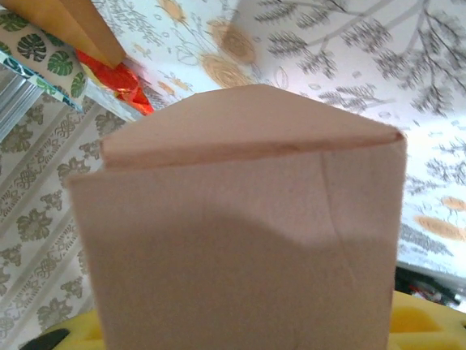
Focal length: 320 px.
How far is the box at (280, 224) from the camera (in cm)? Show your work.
Real size ≈ 5.1 cm
Edges: (77, 224), (399, 224)
Apparent size = 399 - 77 = 322 px
Distance = focal length · real size / apparent size = 320 · 5.1 / 322 = 5.1 cm
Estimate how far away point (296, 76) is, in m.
0.16
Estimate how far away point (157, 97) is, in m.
0.35
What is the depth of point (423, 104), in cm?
12.8
